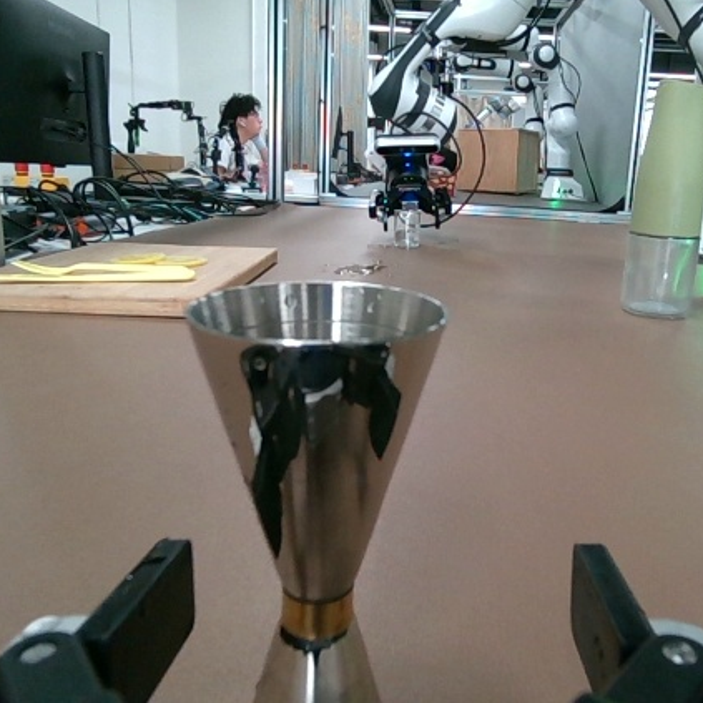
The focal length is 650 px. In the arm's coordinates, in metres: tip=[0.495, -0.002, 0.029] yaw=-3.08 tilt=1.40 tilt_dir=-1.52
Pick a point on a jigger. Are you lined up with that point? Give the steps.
Jigger: pixel (314, 366)
Spot straight below the gripper: (383, 689)
Gap right in the image ≈ -0.009 m
Gap up in the image ≈ -0.051 m (measured parallel to the ground, though from here the point appears above the landing spot)
Image right, in the arm's axes = (cos(yaw), sin(yaw)) = (cos(-3.08), sin(-3.08)) = (-0.998, -0.062)
Image up, in the arm's axes = (-sin(yaw), cos(yaw)) = (0.062, -0.998)
Move = gap right × image right + gap up × image up = -0.009 × (-0.998, -0.062) + (-0.051) × (0.062, -0.998) = (0.006, 0.051) m
Target = tip + move = (0.495, -0.002) + (0.006, 0.051) = (0.501, 0.049) m
Distance to move = √(0.006² + 0.051²) = 0.051 m
Lined up (within 0.02 m)? 0.051 ≥ 0.02, so no
